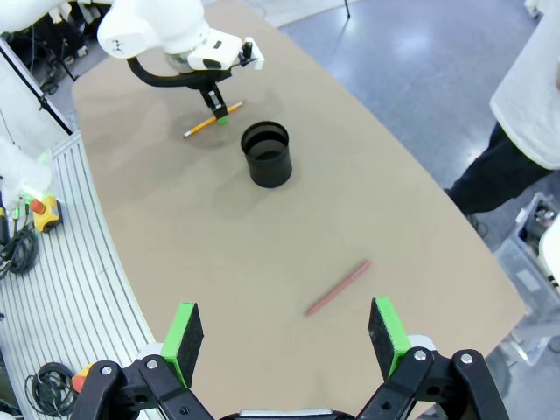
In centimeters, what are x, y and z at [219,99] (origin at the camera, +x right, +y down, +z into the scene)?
(-11.6, -22.7, 56.9)

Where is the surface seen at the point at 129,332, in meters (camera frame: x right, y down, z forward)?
(-0.346, 0.264, 0.644)

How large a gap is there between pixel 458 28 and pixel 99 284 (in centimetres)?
304.6

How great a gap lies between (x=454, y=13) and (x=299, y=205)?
2934 millimetres

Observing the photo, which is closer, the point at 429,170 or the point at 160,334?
the point at 160,334

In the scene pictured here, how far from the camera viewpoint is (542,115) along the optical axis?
1.855 feet

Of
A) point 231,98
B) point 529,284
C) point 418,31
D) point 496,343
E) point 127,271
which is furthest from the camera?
point 418,31

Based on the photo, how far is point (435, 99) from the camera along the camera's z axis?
1800 millimetres

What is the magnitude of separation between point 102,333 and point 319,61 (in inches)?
79.78

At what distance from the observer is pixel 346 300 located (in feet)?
1.667

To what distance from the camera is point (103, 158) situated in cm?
66.6

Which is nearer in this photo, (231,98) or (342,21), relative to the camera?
(231,98)

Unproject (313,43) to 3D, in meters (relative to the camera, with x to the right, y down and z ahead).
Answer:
(0.244, -1.276, 2.069)

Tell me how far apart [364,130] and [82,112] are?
2.449ft

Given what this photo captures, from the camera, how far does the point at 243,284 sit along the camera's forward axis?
0.534 m

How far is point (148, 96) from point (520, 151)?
3.372 ft

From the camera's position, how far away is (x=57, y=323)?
0.662 m

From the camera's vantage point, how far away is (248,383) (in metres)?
0.470

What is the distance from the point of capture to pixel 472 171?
99.1 centimetres

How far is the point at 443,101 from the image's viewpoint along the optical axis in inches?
70.47

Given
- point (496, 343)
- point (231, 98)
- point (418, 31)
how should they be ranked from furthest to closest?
point (418, 31) > point (231, 98) > point (496, 343)

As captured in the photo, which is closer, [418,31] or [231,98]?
[231,98]

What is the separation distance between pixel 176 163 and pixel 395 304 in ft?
1.667
